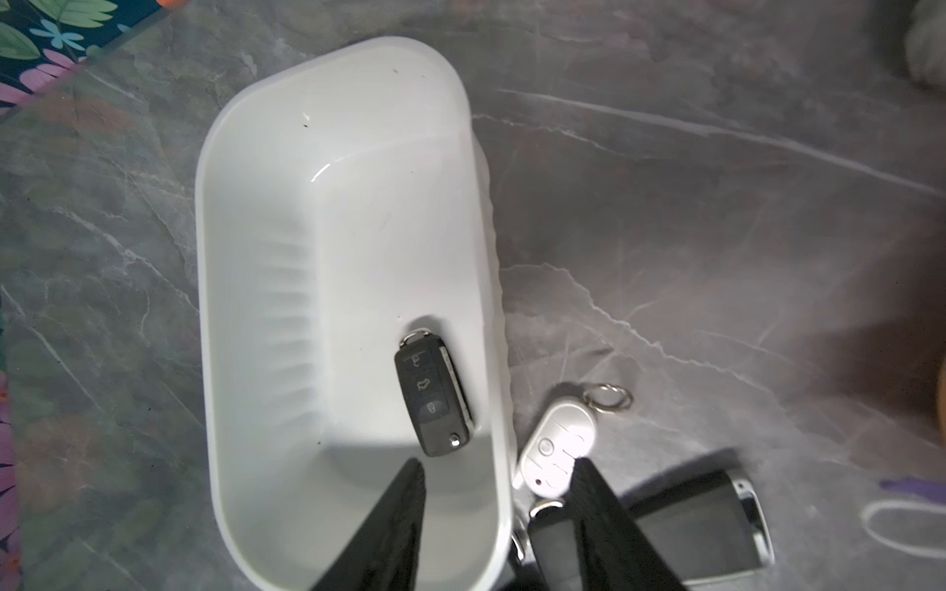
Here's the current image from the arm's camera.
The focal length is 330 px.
Q1. Which direction, left or right, do you sweep the white key fob to get it closer to the gripper, as the camera sees it?
A1. left

Q2. Scanning the gripper left-to-right across the camera view, does it line up with the white key fob before or after crossing where it is now?
A2. after

